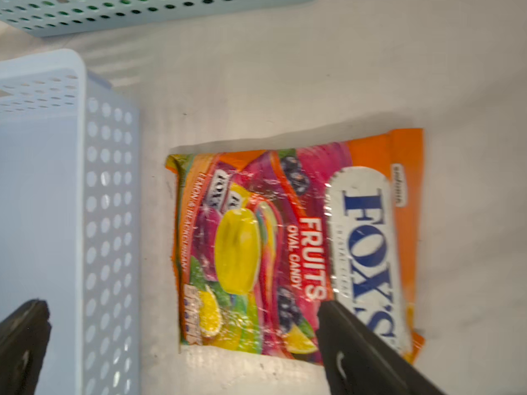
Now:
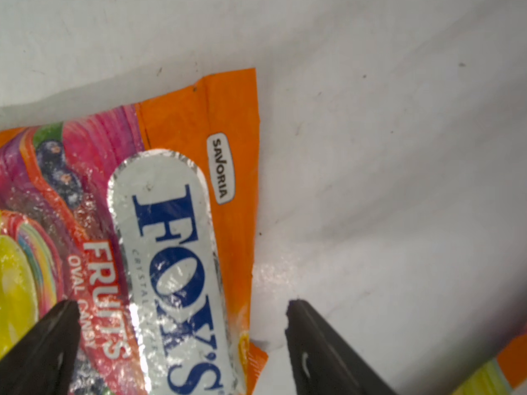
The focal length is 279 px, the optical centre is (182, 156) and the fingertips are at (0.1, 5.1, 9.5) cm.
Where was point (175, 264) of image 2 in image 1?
[367, 236]
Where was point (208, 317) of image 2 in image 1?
[388, 278]
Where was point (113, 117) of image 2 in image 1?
[330, 147]
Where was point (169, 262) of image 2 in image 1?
[362, 234]
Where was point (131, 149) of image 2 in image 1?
[343, 165]
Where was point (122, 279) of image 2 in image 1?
[326, 243]
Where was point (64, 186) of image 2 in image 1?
[297, 182]
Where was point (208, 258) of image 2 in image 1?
[391, 237]
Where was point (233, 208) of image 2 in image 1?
[405, 211]
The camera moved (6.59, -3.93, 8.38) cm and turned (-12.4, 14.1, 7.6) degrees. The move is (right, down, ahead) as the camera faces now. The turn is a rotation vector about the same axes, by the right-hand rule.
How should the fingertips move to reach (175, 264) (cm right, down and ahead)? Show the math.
In image 1: (367, 236)
Lens distortion: small
Corrected for the turn = (367, 236) rotated by (12.4, -14.1, -7.6) degrees = (281, 151)
Shift in y = 151 - 264 = -113 px
Pixels from centre = 151 - 156 = -5 px
Depth = (focal length * move down - pixels from centre * move ahead) / shift = (279 * (-3.93) - (-5) * 8.38) / (-113) = (-1096.47 - (-41.9)) / (-113) = -1054.57 / (-113) = 9.3 cm
Right of the camera ≈ -0.2 cm
Down from the camera ≈ 3.4 cm
Offset = (right, down, depth) - fingertips = (-0.2, 3.4, 9.3) - (0.1, 5.1, 9.5) = (-0.3, -1.7, -0.2) cm
Between the fingers? maybe
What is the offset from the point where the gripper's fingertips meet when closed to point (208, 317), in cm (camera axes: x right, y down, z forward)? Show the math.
In image 1: (388, 278)
Lens distortion: small
Corrected for the turn = (388, 278) rotated by (12.4, -14.1, -7.6) degrees = (297, 182)
Shift in y = 182 - 317 = -135 px
Pixels from centre = 182 - 156 = 26 px
Depth = (focal length * move down - pixels from centre * move ahead) / shift = (279 * (-3.93) - 26 * 8.38) / (-135) = (-1096.47 - 217.88) / (-135) = -1314.35 / (-135) = 9.7 cm
Right of the camera ≈ 0.9 cm
Down from the camera ≈ 5.3 cm
Offset = (right, down, depth) - fingertips = (0.9, 5.3, 9.7) - (0.1, 5.1, 9.5) = (0.8, 0.2, 0.2) cm
Between the fingers? yes
